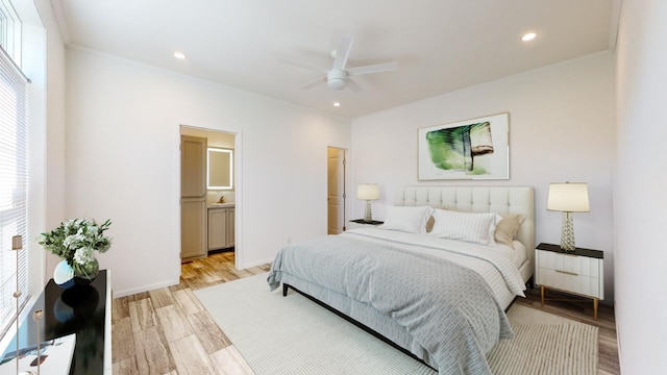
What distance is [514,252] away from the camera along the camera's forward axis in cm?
268

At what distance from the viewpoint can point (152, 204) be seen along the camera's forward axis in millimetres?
3119

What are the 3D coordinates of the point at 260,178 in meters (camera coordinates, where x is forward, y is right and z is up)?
(4.04, -1.17, 0.14)

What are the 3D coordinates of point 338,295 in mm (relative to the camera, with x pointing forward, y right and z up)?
(2289, 42, -976)

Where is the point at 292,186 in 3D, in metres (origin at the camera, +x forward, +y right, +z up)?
(4.45, -0.72, 0.01)

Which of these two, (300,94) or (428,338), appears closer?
(428,338)

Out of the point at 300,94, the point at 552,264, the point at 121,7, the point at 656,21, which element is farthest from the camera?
the point at 300,94

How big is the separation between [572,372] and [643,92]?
1.83 m

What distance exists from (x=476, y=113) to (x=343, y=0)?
258 centimetres

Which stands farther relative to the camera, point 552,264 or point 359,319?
point 552,264

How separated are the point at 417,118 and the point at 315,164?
1.97 metres

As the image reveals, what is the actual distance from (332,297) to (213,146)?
409cm

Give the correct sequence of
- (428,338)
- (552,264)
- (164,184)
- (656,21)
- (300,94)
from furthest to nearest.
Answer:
1. (300,94)
2. (164,184)
3. (552,264)
4. (428,338)
5. (656,21)

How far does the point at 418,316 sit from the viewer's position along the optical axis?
5.43ft

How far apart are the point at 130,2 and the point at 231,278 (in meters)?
3.12

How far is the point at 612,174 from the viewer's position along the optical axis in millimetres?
2604

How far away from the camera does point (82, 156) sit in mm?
2707

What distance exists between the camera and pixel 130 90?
2961 millimetres

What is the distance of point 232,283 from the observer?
3.30 m

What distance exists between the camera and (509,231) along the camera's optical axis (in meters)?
2.94

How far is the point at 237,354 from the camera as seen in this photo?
76.7 inches

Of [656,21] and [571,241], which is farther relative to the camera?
[571,241]

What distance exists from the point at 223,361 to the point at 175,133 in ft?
8.90
